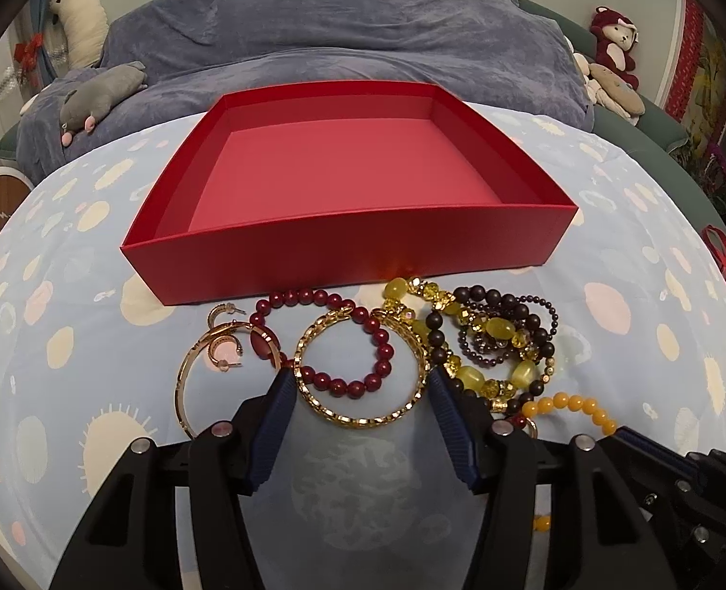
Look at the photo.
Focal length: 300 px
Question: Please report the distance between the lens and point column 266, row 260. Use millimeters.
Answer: 130 millimetres

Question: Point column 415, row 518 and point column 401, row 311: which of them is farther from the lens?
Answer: point column 401, row 311

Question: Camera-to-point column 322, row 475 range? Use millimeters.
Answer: 103 millimetres

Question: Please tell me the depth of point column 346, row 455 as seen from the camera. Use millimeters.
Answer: 108 millimetres

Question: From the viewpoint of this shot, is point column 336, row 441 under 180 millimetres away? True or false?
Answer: true

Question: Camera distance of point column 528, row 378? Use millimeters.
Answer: 122 millimetres

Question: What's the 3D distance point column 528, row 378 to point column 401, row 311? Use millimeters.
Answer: 72 millimetres

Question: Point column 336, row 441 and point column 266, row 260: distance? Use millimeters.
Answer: 85 millimetres

